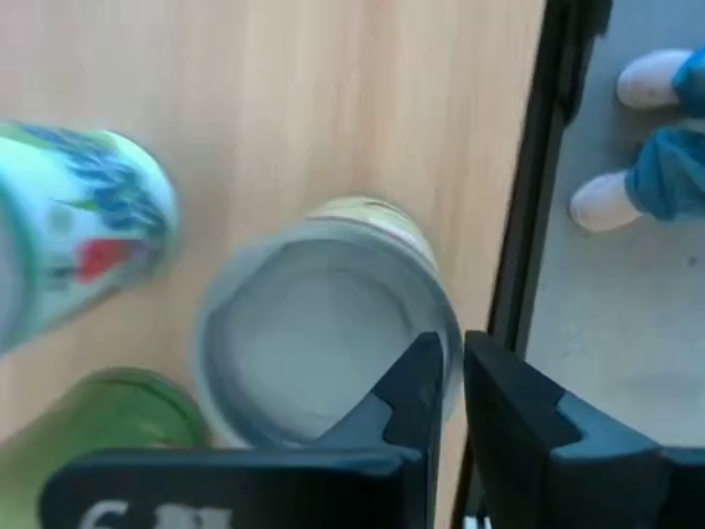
Query: To set a sponge in the same half of the image as the blue-labelled can near (60, 252), should the robot put it in the right or left half?
Result: left
Query: So that the arms' paths don't cross, which object should the left-hand arm in the image handle, the blue-labelled can near (60, 252) or the silver-topped can near (319, 346)?
Result: the blue-labelled can
